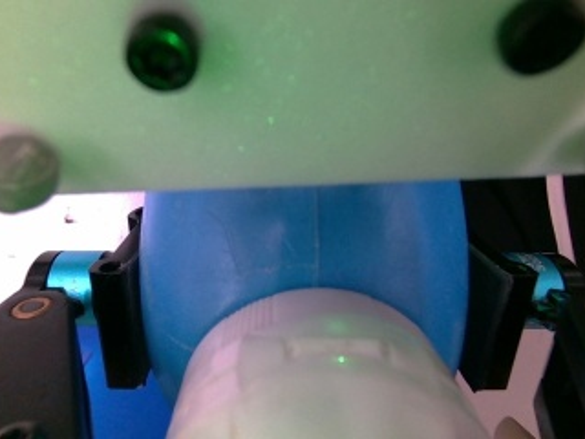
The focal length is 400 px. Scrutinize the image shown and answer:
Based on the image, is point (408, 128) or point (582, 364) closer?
point (408, 128)

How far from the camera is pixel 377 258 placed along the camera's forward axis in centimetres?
7.0

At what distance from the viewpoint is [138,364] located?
0.080 m

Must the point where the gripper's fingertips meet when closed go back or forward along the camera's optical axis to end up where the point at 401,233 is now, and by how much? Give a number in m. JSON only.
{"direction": "back", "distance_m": 0.043}

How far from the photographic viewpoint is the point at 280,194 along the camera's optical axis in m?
0.068

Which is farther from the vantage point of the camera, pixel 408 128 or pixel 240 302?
pixel 240 302

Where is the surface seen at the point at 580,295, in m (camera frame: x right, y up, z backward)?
(0.053, -0.014, -0.078)

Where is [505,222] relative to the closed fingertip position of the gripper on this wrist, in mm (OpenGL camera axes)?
(194, 5, -265)

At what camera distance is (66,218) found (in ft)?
0.890

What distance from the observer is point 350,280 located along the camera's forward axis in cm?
6.9

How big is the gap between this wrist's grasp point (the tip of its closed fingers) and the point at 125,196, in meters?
0.195

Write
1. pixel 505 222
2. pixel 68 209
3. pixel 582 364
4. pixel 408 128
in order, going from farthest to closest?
pixel 505 222, pixel 68 209, pixel 582 364, pixel 408 128

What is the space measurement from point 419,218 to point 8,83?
0.064 m

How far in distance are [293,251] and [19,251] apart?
0.293 meters

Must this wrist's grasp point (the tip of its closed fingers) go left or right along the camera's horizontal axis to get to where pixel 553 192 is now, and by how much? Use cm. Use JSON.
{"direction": "right", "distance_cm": 22.8}

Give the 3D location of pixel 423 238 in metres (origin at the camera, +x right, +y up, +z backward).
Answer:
(0.023, -0.003, -0.073)

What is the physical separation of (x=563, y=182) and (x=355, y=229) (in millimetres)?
372

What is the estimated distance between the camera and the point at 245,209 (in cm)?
6.8

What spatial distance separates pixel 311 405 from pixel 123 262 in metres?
0.050

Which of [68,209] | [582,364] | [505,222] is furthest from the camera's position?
[505,222]

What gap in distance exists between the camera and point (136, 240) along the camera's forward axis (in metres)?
0.085

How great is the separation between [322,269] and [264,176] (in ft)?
0.094

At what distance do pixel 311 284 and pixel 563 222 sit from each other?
1.267ft

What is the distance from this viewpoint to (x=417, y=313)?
2.85 inches

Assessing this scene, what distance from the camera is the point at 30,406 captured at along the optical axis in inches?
1.85

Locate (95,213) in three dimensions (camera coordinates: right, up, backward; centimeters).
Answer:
(-14.0, 0.4, -27.1)

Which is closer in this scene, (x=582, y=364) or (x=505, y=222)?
(x=582, y=364)
